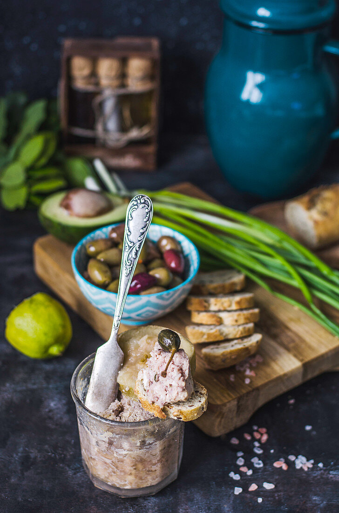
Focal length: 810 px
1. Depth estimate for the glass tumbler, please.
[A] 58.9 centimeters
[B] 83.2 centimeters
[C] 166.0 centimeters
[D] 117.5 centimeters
A
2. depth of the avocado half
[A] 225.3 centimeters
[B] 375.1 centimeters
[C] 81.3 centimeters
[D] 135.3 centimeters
C
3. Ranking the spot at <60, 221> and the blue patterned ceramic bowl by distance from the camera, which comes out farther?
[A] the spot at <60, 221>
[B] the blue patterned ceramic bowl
A
